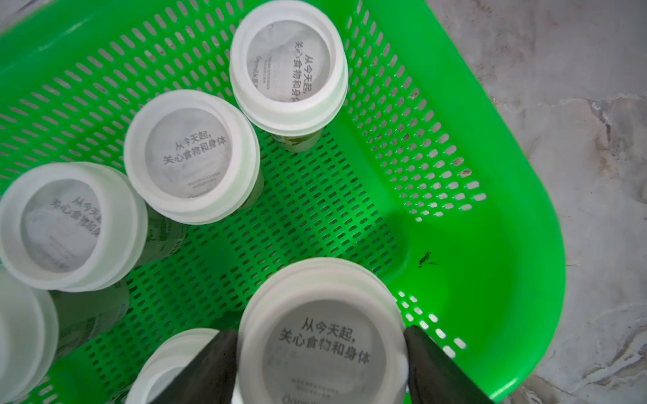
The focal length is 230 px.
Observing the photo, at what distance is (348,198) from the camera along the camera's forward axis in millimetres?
195

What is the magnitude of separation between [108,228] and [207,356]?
0.091 meters

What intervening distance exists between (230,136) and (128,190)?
6.5 centimetres

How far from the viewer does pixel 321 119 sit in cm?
12.2

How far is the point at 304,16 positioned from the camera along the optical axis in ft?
0.378

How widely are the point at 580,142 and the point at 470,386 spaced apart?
0.854 ft

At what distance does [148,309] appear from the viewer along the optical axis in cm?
19.2

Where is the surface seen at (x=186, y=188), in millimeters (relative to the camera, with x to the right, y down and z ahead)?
(-70, -10, 119)

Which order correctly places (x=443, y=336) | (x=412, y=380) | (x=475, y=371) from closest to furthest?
(x=412, y=380)
(x=475, y=371)
(x=443, y=336)

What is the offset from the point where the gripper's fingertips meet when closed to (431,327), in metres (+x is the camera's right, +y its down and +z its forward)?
(0.068, 0.016, 0.042)

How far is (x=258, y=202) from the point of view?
195 mm

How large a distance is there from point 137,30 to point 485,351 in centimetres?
23.6

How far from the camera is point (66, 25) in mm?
110

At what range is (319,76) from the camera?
0.117 meters

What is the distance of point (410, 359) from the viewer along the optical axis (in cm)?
8.3

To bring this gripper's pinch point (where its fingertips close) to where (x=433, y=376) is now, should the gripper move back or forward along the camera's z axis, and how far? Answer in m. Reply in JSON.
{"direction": "back", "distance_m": 0.027}

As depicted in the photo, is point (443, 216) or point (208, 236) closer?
point (443, 216)

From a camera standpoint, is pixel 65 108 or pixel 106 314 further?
pixel 106 314

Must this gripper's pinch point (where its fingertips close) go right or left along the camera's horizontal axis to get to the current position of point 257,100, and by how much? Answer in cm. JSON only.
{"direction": "left", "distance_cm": 3.1}

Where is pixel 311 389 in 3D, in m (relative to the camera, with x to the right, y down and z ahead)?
(-0.003, 0.059, 0.080)

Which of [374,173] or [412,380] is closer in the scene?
[412,380]

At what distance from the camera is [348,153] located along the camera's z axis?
0.194 metres

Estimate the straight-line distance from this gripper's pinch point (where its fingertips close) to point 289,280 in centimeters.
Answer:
3.1

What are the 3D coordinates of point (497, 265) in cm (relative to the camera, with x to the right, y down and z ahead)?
(8.7, 2.6, 11.1)

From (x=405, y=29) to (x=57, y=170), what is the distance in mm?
190

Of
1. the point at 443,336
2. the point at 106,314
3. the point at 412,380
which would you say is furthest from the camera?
the point at 106,314

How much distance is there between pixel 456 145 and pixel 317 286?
9.3 centimetres
